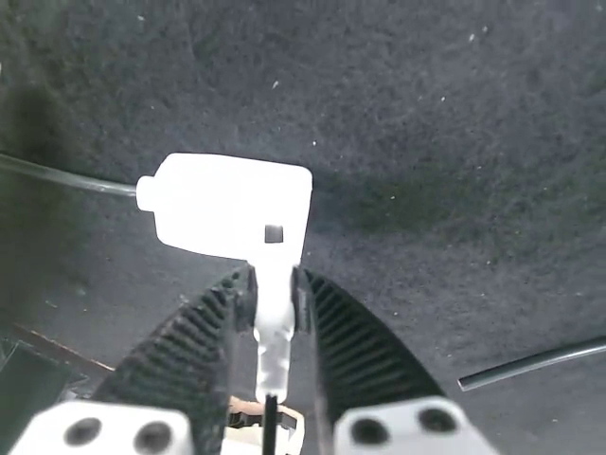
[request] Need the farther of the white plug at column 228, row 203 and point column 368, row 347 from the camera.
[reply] white plug at column 228, row 203
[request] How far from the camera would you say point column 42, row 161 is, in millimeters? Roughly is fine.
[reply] 149
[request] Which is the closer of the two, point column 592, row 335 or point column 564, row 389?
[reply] point column 592, row 335
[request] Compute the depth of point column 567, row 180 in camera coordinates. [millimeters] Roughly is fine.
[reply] 129
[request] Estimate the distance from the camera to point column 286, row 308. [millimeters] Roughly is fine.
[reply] 129
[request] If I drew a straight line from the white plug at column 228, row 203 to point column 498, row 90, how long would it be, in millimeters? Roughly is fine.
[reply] 81
